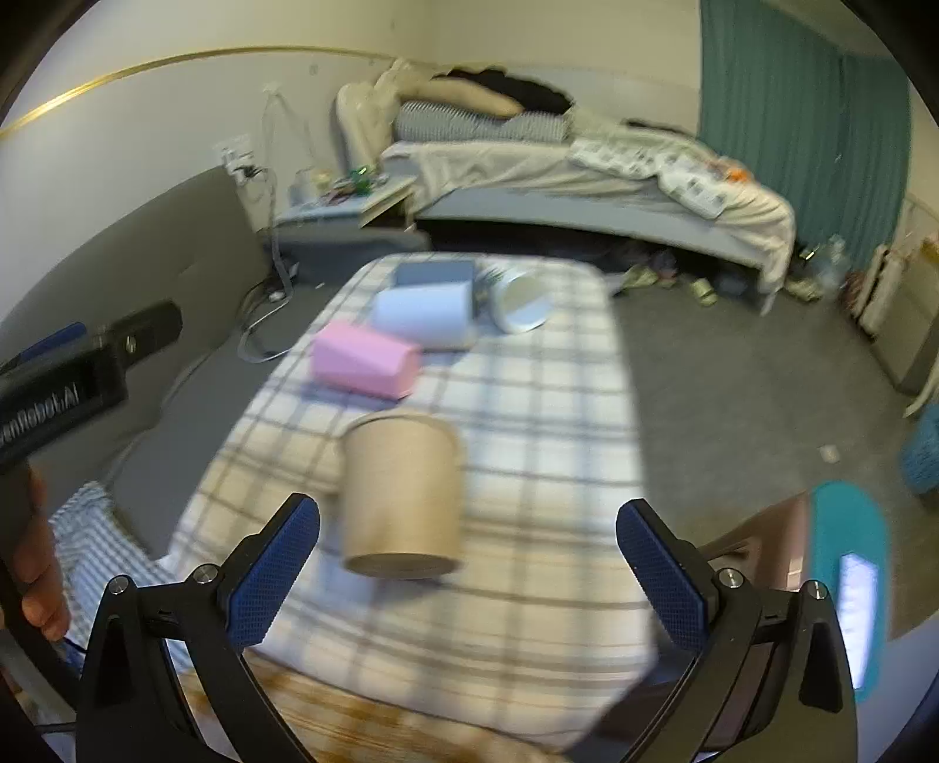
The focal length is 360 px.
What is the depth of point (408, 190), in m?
1.359
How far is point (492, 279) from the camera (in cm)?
41.6
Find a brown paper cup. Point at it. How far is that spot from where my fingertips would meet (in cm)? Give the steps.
Where the fingertips would meet: at (471, 494), depth ~ 12.9 cm
Brown paper cup: at (402, 480), depth ~ 19.7 cm
Forward = object depth - fingertip depth = 19.7 - 12.9 = 6.8 cm
Right of the fingertips ~ -3.8 cm
Down from the fingertips ~ 1.2 cm
Straight-line distance = sqrt(forward**2 + right**2 + down**2) = sqrt(6.8**2 + (-3.8)**2 + 1.2**2) = 7.9 cm
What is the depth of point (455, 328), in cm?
36.2
